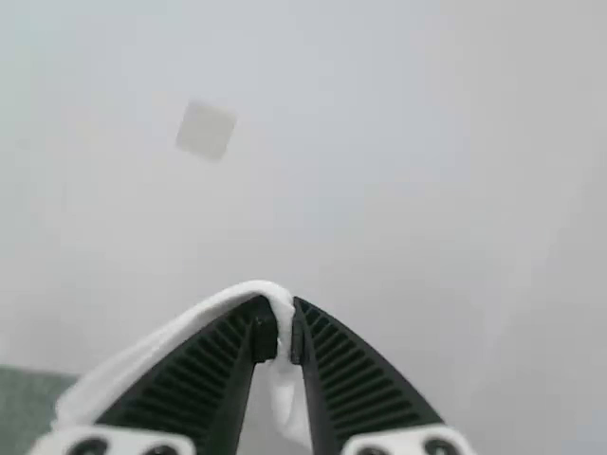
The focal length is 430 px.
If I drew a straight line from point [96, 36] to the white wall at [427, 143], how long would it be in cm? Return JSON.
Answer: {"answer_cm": 39.0}
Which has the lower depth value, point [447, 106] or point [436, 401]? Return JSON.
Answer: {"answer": "point [447, 106]"}
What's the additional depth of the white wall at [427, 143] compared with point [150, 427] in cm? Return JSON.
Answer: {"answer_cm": 46.8}
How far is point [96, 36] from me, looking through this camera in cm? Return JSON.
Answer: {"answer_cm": 42.9}
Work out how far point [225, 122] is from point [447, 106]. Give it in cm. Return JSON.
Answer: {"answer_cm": 26.9}
